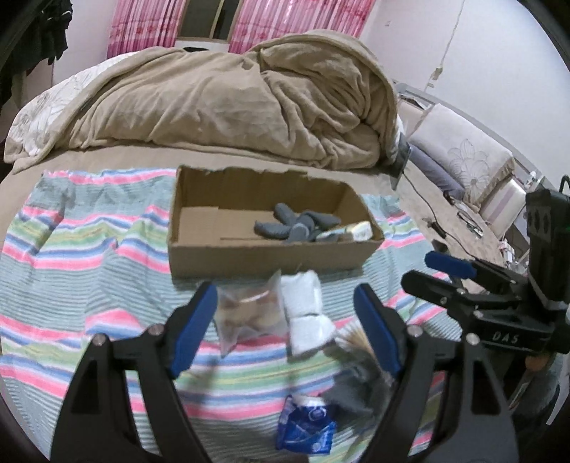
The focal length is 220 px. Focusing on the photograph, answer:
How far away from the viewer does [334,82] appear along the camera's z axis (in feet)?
1.521

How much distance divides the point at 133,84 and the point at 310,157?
20.61 inches

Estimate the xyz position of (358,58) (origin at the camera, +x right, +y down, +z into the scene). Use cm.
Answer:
(19.6, -44.8, 41.4)

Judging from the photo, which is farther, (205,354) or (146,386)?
(205,354)

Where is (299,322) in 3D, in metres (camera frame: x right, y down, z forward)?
(0.016, 0.094, 0.208)

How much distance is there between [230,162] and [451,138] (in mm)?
1340

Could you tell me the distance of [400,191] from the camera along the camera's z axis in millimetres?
697

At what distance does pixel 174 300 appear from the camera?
197 mm

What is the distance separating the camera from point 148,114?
36.6 centimetres

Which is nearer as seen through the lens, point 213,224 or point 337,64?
point 213,224

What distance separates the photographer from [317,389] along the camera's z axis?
20.1cm

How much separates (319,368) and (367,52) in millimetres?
687

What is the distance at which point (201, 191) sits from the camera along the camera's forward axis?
10.81 inches

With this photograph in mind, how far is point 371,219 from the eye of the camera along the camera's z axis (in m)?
0.289

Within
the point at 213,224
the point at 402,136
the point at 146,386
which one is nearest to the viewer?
the point at 146,386

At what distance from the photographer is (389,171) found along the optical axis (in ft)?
2.561

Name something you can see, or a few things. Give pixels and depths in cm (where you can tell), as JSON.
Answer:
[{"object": "open cardboard box", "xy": [271, 262], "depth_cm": 23.0}, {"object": "grey cloth", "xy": [356, 392], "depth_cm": 17.7}, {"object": "blue packet", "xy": [306, 427]}, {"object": "beige duvet", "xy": [232, 103], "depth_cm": 42.7}, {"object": "small white packet", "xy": [358, 232], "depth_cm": 25.9}, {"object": "striped cloth", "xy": [82, 249]}]

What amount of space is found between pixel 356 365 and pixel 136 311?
227 millimetres
